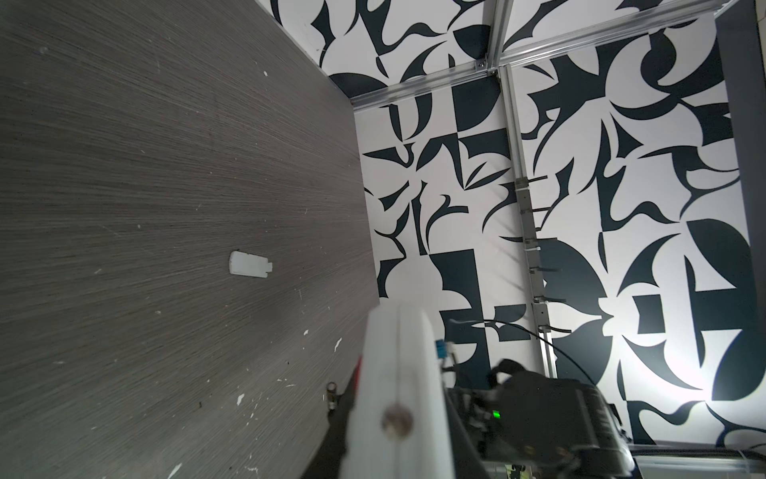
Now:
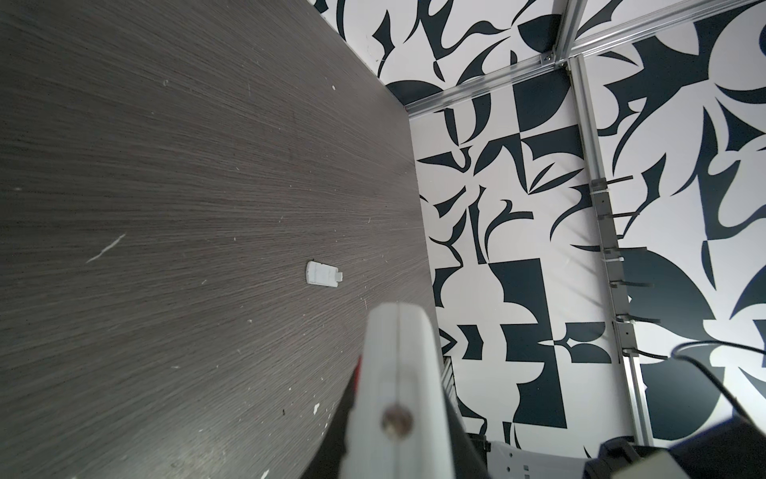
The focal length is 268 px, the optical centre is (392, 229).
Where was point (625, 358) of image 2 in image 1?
[540, 334]
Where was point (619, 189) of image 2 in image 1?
[537, 186]
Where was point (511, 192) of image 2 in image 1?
[449, 187]
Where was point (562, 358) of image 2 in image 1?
[491, 338]
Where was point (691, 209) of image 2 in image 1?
[591, 206]
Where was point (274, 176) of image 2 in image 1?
[190, 161]
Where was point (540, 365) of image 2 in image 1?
[473, 346]
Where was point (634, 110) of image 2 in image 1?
[551, 118]
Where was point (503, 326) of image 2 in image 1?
[441, 312]
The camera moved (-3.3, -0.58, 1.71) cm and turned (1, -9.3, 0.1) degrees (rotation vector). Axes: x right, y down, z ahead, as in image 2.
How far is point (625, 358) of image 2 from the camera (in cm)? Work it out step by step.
Match in image 1: (540, 334)
Lens distortion: small
With the camera's turn undone = (540, 334) rotated by (-1, 9.3, -0.1) degrees = (605, 352)
Parallax in x = 605 - 625 = -20 px
Pixels from centre = 605 - 392 = 213 px
Depth = (focal length * move right - pixels from centre * move ahead) / parallax = (268 * (-3.3) - 213 * 1.71) / (-20) = (-884.4 - 364.23) / (-20) = -1248.63 / (-20) = 62.4 cm
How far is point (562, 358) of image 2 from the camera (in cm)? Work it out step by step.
Match in image 1: (491, 338)
Lens distortion: small, but non-square pixels can throw off triangulation
Depth: about 71.0 cm
